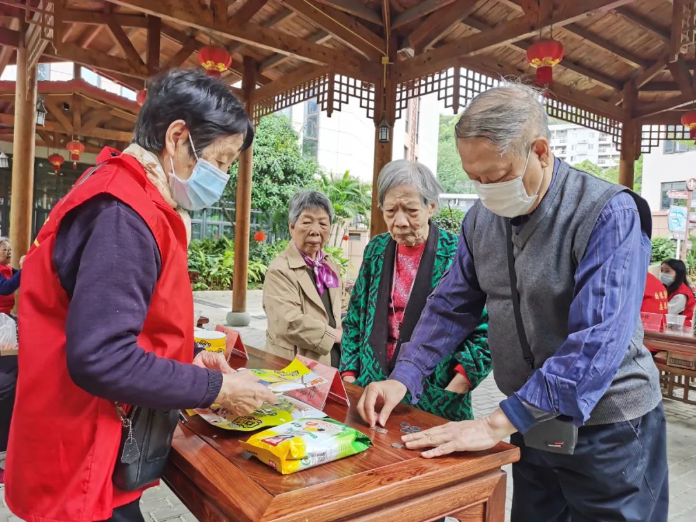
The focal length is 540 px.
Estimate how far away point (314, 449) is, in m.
1.080
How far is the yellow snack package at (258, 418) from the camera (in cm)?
130.9
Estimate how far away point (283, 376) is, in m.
1.485
